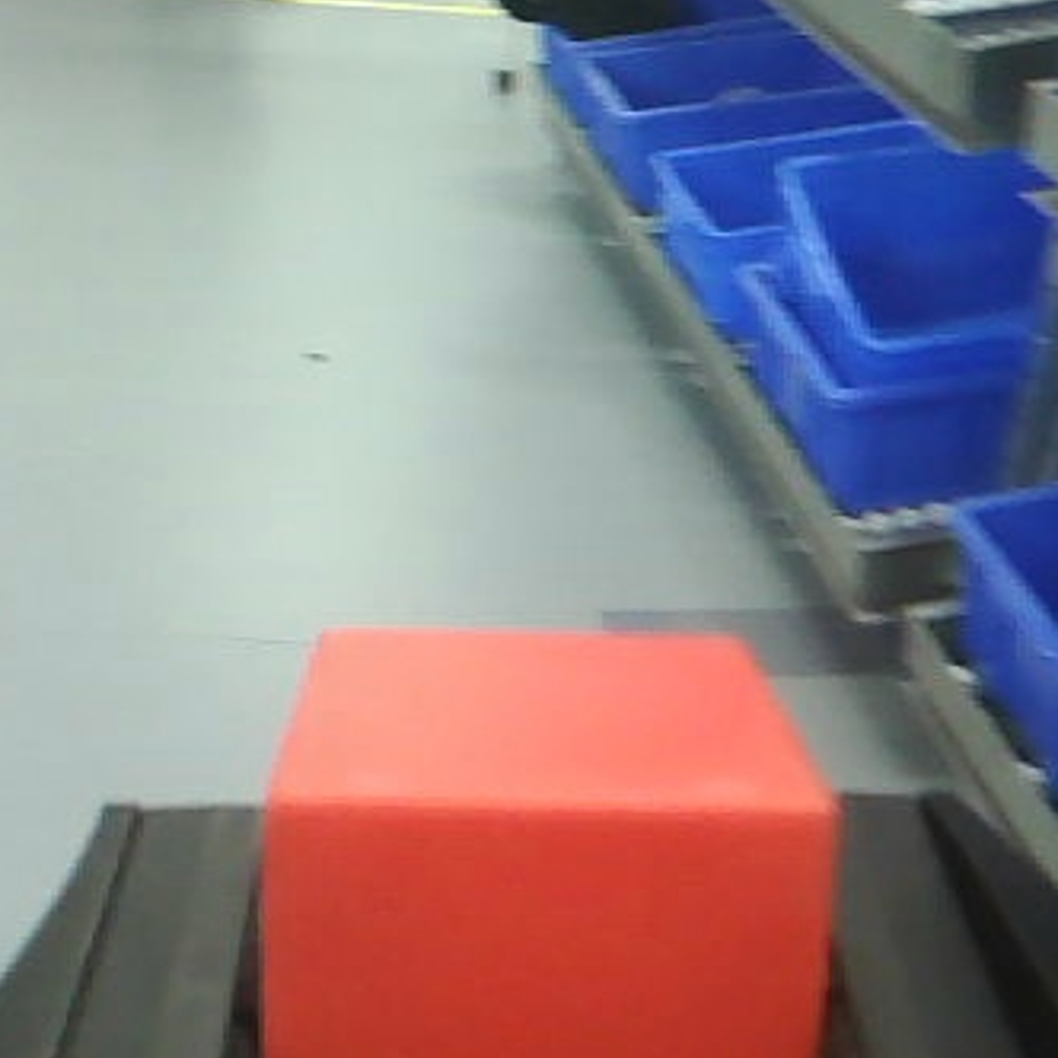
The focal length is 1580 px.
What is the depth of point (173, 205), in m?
2.84
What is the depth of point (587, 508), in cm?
206.5
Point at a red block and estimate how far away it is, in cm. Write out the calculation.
Location: (549, 858)
Opposite edges: (264, 961), (825, 972)
Apparent size = √((825 - 264)² + (972 - 961)²) = 561 px
Real size ≈ 3.4 cm
Depth = focal length · real size / apparent size = 1580 · 3.4 / 561 = 9.6 cm
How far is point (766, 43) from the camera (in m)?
2.70
